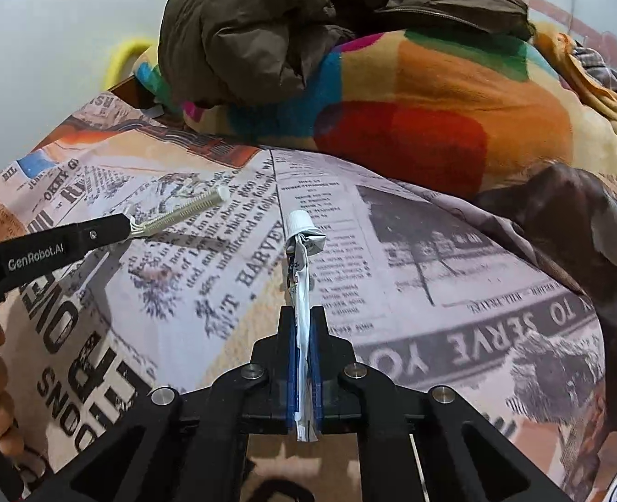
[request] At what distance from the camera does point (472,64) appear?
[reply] approximately 19.7 cm
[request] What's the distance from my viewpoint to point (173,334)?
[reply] approximately 13.3 cm
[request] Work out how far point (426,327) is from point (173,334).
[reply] approximately 13.2 cm
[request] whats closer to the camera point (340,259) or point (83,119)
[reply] point (340,259)
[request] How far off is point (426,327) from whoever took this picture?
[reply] approximately 13.1 cm
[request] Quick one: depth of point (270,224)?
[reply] approximately 17.4 cm
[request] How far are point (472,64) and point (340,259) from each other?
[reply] approximately 23.8 cm
